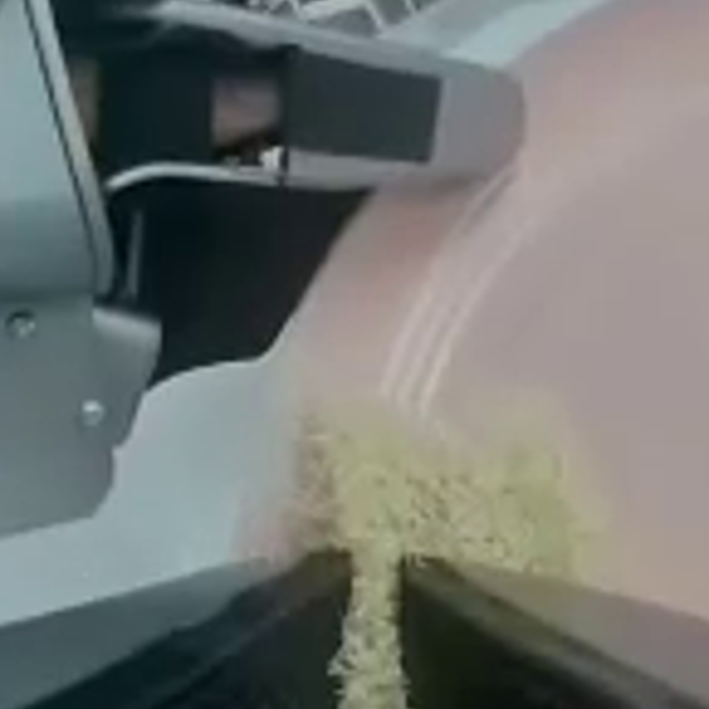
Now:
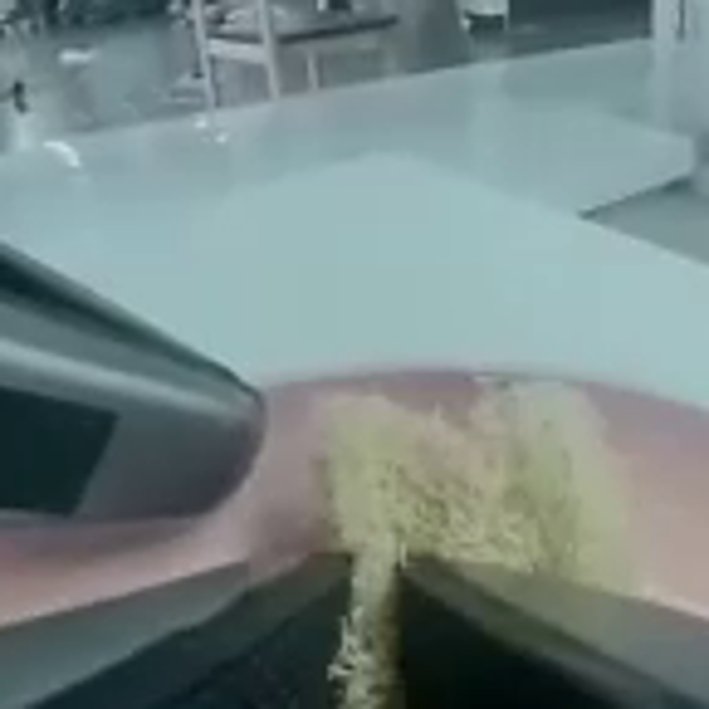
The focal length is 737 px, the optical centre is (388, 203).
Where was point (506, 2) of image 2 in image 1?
out of view
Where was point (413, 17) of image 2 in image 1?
out of view
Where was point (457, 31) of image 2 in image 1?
out of view
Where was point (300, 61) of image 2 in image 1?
out of view
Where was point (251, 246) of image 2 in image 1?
hidden
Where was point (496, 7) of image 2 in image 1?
out of view
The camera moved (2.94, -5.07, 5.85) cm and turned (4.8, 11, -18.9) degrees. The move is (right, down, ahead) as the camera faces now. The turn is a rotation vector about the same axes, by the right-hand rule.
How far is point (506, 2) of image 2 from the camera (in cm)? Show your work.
In image 1: out of view, so can't triangulate
Depth ~ 390.5 cm
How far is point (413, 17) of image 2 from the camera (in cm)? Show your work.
In image 1: out of view, so can't triangulate
Depth ~ 170.8 cm
